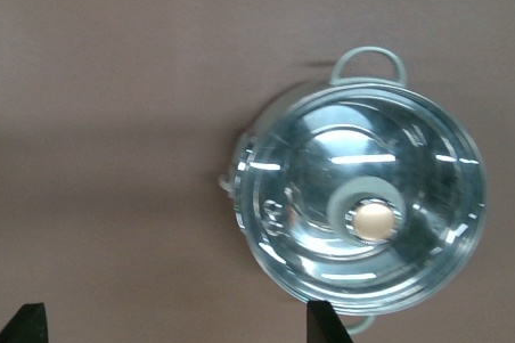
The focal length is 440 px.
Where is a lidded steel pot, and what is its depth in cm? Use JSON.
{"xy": [364, 217], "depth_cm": 39.8}
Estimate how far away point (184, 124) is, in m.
0.583
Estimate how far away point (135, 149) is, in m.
0.595
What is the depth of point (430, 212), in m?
0.492
